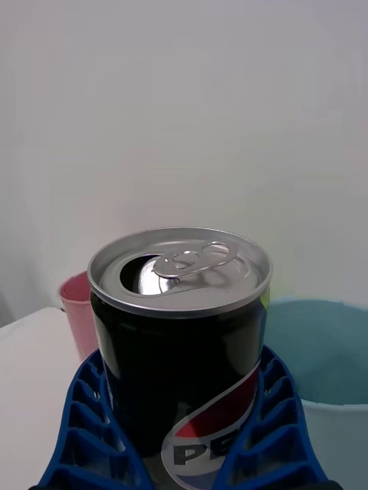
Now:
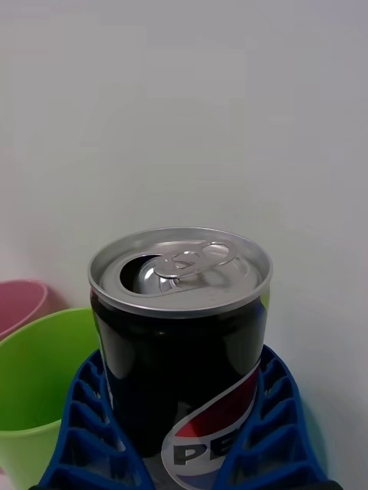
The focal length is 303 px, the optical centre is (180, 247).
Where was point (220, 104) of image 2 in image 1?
[326, 117]
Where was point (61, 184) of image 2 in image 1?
[184, 181]
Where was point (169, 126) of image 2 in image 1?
[285, 134]
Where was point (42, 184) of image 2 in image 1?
[166, 182]
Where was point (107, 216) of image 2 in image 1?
[222, 203]
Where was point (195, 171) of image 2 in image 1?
[302, 164]
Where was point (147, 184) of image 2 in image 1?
[261, 176]
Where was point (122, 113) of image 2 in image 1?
[247, 127]
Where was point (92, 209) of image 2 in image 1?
[209, 198]
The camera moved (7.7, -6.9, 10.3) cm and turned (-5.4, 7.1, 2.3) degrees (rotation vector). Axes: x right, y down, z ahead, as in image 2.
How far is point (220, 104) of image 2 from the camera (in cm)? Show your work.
Same point in image 1: (326, 117)
Lens distortion: small
Corrected for the turn = (326, 117) rotated by (5.4, -7.1, -2.3) degrees = (282, 84)
Shift in x = 282 - 220 = 62 px
Pixels from centre = 282 - 180 = 102 px
Depth = (focal length × move right - pixels from centre × move ahead) / shift = (303 × 7.7 - 102 × 10.3) / 62 = (2333.1 - 1050.6) / 62 = 1282.5 / 62 = 20.7 cm
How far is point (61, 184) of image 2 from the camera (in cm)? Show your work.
Same point in image 1: (184, 181)
Lens distortion: small
Corrected for the turn = (184, 181) rotated by (5.4, -7.1, -2.3) degrees = (143, 150)
Shift in x = 143 - 61 = 82 px
Pixels from centre = 143 - 180 = -37 px
Depth = (focal length × move right - pixels from centre × move ahead) / shift = (303 × 7.7 - (-37) × 10.3) / 82 = (2333.1 - (-381.1)) / 82 = 2714.2 / 82 = 33.1 cm
